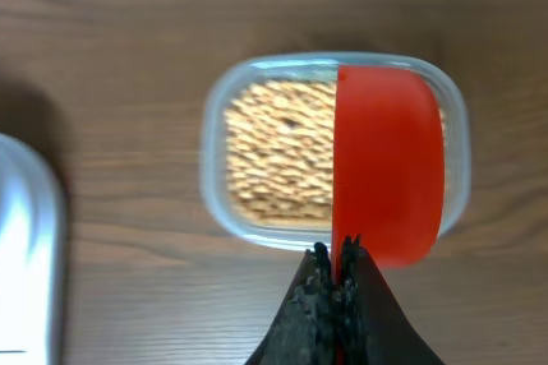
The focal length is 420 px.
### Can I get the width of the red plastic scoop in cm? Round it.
3 cm

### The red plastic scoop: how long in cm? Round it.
6 cm

